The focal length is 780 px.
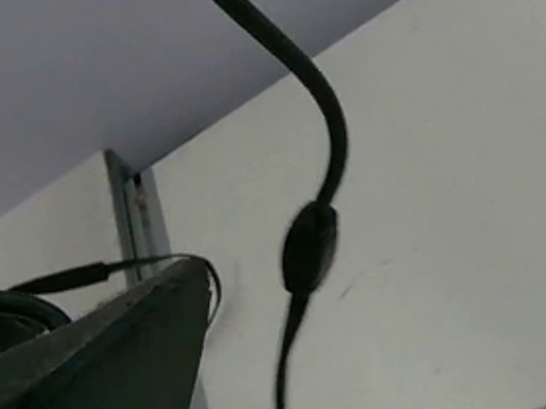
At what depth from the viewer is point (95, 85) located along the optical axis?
0.74m

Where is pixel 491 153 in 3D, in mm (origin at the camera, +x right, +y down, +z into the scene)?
(151, -35, 525)

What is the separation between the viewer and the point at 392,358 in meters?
0.47

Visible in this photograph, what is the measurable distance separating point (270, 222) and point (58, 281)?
19.0cm

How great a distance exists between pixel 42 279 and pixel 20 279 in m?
0.04

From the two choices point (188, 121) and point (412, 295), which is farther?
point (188, 121)

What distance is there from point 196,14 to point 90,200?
193mm

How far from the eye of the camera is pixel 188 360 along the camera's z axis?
145mm

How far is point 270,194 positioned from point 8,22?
0.27m

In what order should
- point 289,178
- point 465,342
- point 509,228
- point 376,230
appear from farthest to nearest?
point 289,178 → point 376,230 → point 509,228 → point 465,342

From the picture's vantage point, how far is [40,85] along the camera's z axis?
0.73 meters

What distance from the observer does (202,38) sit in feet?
2.40

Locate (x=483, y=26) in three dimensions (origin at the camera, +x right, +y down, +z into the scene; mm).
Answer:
(170, -145, 609)

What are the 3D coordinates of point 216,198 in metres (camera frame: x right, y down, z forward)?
(-0.044, -0.006, 0.661)

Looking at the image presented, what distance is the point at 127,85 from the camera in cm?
74.6

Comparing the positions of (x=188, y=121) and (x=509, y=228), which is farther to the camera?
(x=188, y=121)

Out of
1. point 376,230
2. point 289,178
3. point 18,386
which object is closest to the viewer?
point 18,386

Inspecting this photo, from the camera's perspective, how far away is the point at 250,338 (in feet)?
1.79

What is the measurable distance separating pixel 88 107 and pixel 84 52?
0.06 m

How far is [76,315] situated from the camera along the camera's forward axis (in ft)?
2.14

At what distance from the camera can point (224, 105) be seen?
0.78m

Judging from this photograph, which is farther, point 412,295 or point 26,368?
point 412,295

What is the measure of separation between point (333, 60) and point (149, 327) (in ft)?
1.93
